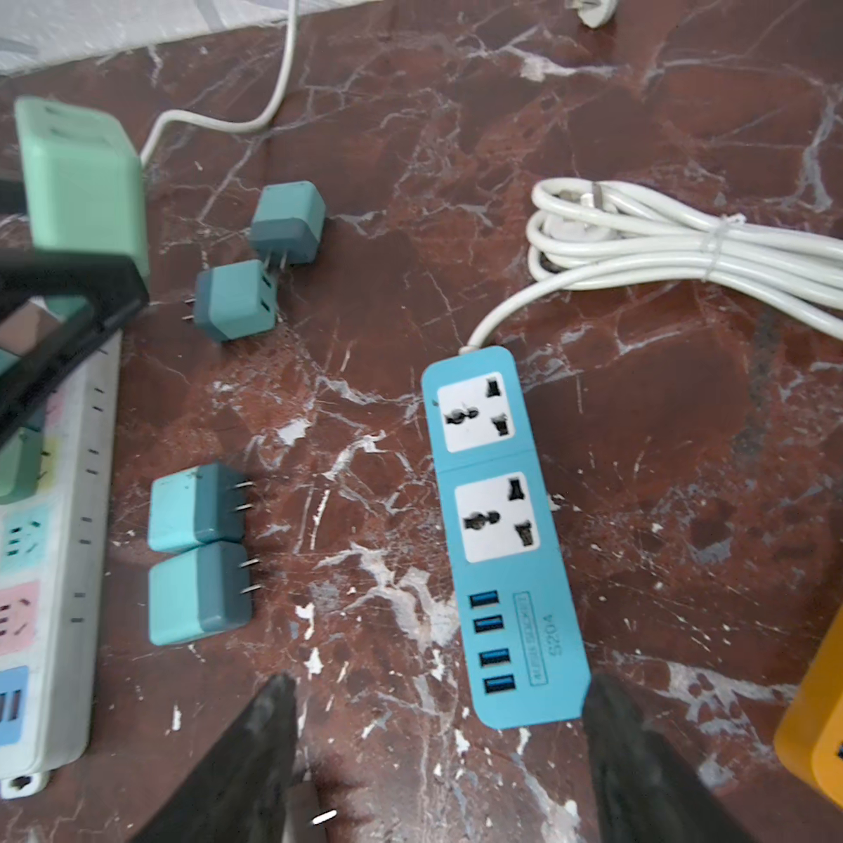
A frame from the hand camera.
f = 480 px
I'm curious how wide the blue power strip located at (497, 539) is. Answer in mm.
48
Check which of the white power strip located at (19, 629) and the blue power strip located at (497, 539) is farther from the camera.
white power strip
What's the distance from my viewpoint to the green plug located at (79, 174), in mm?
122
